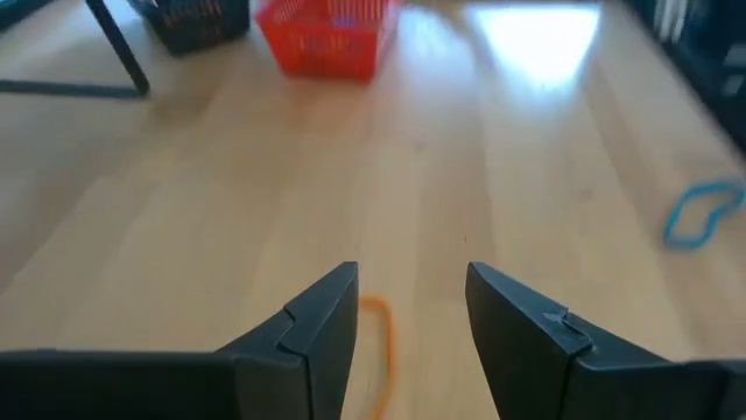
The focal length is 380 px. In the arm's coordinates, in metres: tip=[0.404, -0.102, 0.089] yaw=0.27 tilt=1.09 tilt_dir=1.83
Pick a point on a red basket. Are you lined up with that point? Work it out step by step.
Red basket: at (330, 35)
Where the gripper would land if it went straight down: (396, 388)
Error right in the picture: about -0.048 m
Error up in the picture: about 0.258 m
Picture right, in the arm's axes = (cos(yaw), sin(yaw)) = (cos(0.27), sin(0.27)) = (0.964, 0.267)
Picture up, in the arm's axes = (-sin(yaw), cos(yaw)) = (-0.267, 0.964)
Move = error right * picture right + error up * picture up = -0.048 * (0.964, 0.267) + 0.258 * (-0.267, 0.964) = (-0.115, 0.236) m
Goal = tip + move = (0.404, -0.102) + (-0.115, 0.236) = (0.289, 0.134) m
Distance to move = sqrt((-0.115)^2 + 0.236^2) = 0.263 m
Lined up (within 0.02 m)? 0.263 >= 0.02, so no
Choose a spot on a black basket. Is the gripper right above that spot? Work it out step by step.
Black basket: at (195, 23)
Where the gripper would land if it went straight down: (396, 388)
Error right in the picture: about -0.187 m
Error up in the picture: about 0.325 m
Picture right, in the arm's axes = (cos(yaw), sin(yaw)) = (cos(0.27), sin(0.27)) = (0.964, 0.267)
Picture up, in the arm's axes = (-sin(yaw), cos(yaw)) = (-0.267, 0.964)
Move = error right * picture right + error up * picture up = -0.187 * (0.964, 0.267) + 0.325 * (-0.267, 0.964) = (-0.267, 0.263) m
Goal = tip + move = (0.404, -0.102) + (-0.267, 0.263) = (0.137, 0.161) m
Distance to move = sqrt((-0.267)^2 + 0.263^2) = 0.375 m
Lined up (within 0.02 m)? 0.375 >= 0.02, so no
